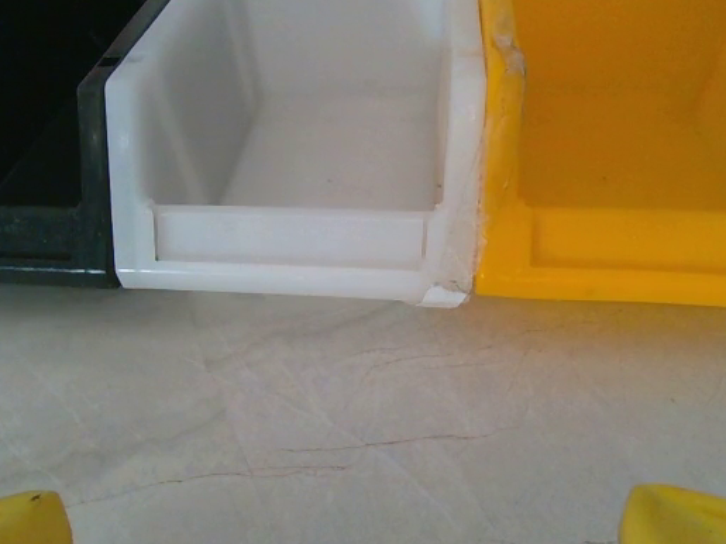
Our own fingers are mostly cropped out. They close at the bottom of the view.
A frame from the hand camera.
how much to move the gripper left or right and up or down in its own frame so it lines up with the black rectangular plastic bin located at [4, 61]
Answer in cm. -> 17.0 to the left, then 6.2 up
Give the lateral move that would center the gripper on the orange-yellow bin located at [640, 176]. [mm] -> 134 to the right
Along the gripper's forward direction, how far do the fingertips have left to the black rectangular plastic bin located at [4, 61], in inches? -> 9.3
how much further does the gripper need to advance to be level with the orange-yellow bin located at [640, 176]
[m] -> 0.179
